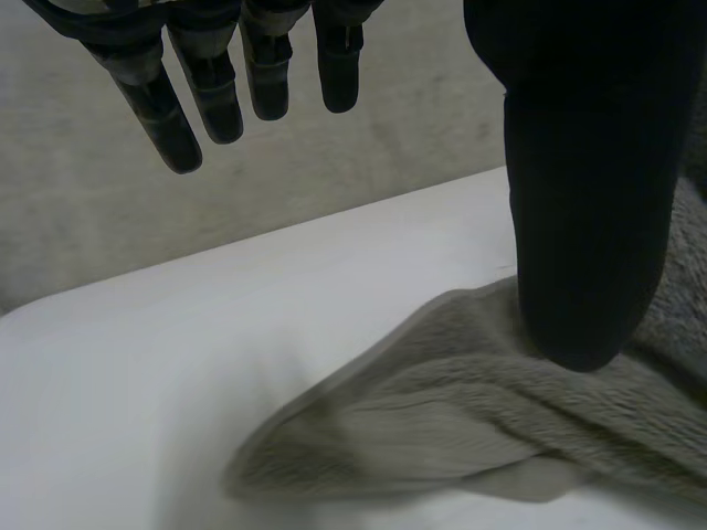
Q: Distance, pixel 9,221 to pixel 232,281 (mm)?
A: 321 mm
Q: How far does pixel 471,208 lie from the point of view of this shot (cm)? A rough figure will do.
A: 59 cm
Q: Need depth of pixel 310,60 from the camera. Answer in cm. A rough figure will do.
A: 62 cm
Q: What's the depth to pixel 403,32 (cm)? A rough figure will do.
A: 65 cm
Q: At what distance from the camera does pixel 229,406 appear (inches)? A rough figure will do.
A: 12 in
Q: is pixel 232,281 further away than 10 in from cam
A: Yes
